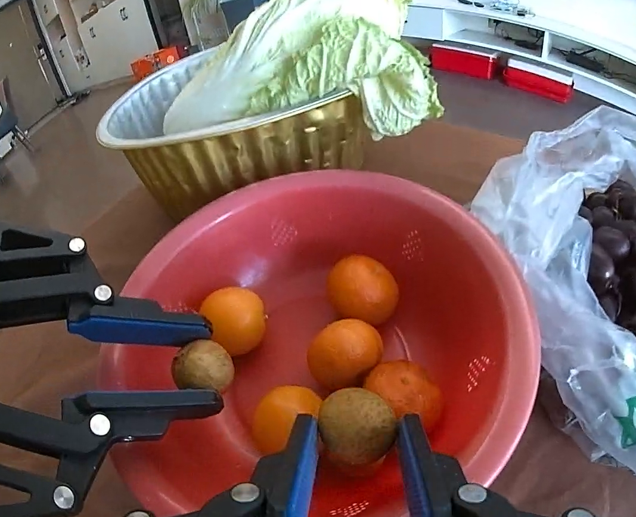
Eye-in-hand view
- Now find how far the red bowl at (x=481, y=253) is from the spot at pixel (x=483, y=93). (Unit: mm) Tell me briefly.
- Estimated: 1723 millimetres.
- Which of the two, the gold basin at (x=236, y=152) or the spot at pixel (x=518, y=49), is further from the camera? Tell me briefly.
- Probably the spot at pixel (x=518, y=49).
- How far into the scene is the spot at pixel (x=454, y=265), counting from the camera in mm? Tell me briefly.
- I'd estimate 169 millimetres.
- From where this photo was taken, how far away is the red bowl at (x=481, y=253) in mm? Tell me briefly.
- Close to 154 millimetres.
- In the actual world, the spot at pixel (x=557, y=293) is how far from the spot at pixel (x=175, y=446) in mm? Tell me briefly.
- I get 174 millimetres.
- Depth estimate for the spot at pixel (x=507, y=439), please. (Unit: mm) Tell me briefly.
- 96 millimetres, roughly.
